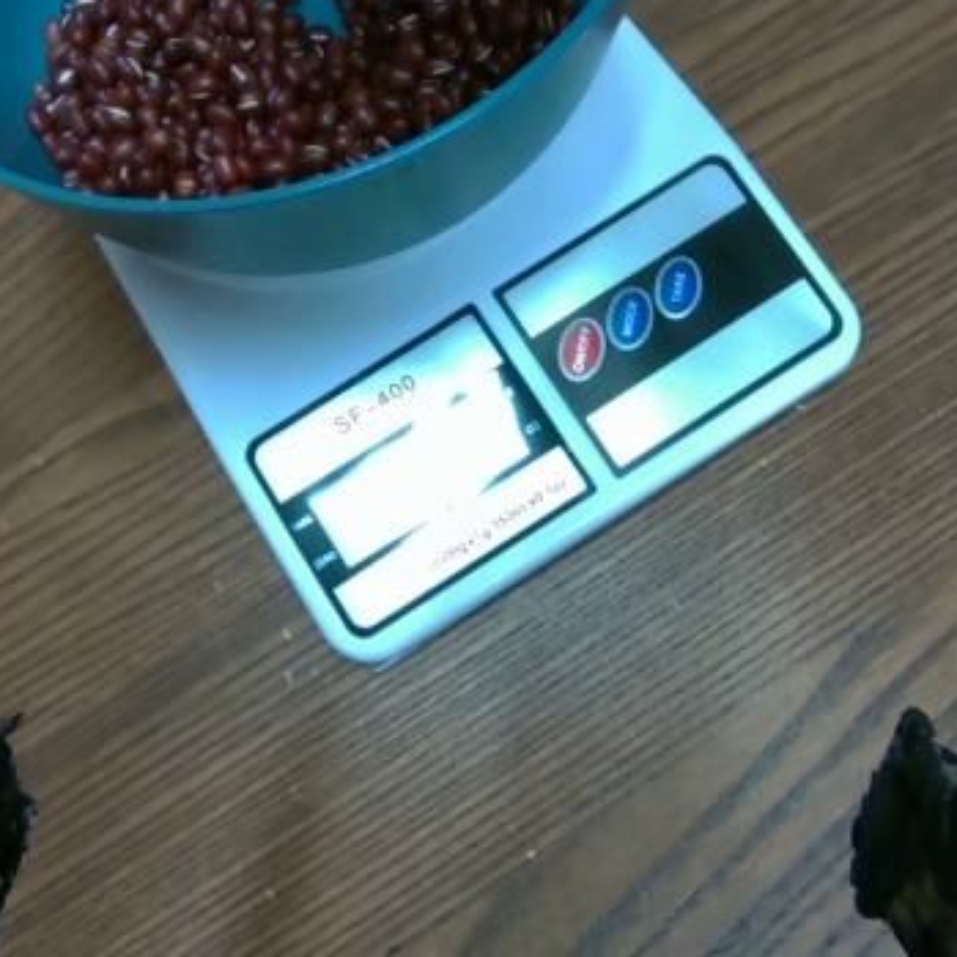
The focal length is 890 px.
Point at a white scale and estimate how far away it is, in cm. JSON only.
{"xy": [459, 393], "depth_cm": 21.8}
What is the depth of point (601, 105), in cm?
22.9
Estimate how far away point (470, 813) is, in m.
0.211
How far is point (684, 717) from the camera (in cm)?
21.1
